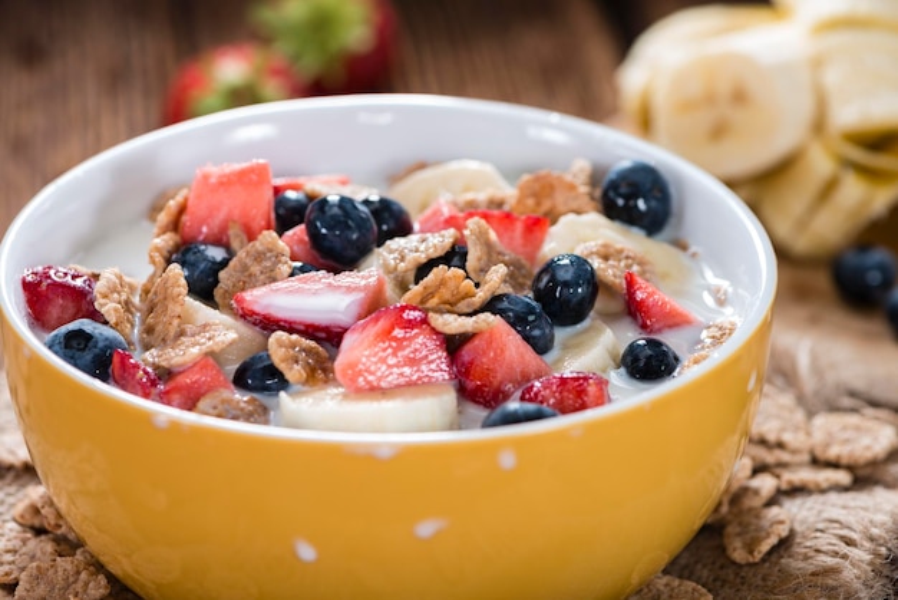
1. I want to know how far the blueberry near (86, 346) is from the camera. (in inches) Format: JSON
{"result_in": 13.0}
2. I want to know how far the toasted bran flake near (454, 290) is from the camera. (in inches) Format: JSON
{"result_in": 13.3}
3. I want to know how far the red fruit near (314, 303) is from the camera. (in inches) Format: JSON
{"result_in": 13.4}
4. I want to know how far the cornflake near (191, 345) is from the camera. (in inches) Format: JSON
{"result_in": 13.1}
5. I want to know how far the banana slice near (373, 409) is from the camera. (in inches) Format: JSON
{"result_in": 12.4}
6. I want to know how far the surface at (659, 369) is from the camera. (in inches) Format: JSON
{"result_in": 13.2}
